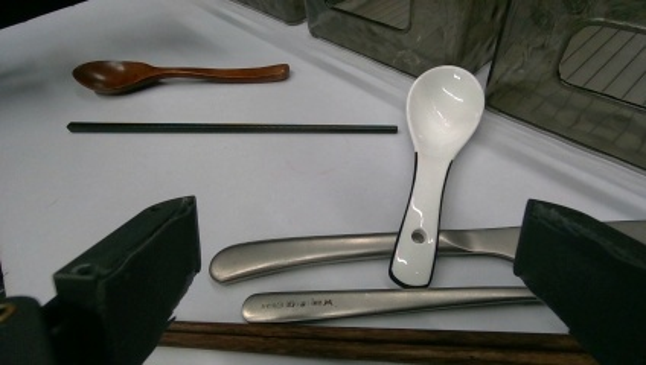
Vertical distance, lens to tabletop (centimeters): 13.5
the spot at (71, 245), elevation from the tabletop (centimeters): 0.0
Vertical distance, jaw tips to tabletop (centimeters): 4.5
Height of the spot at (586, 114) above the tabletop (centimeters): 1.9
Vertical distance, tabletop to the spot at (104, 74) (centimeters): 1.7
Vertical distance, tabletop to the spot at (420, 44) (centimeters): 2.7
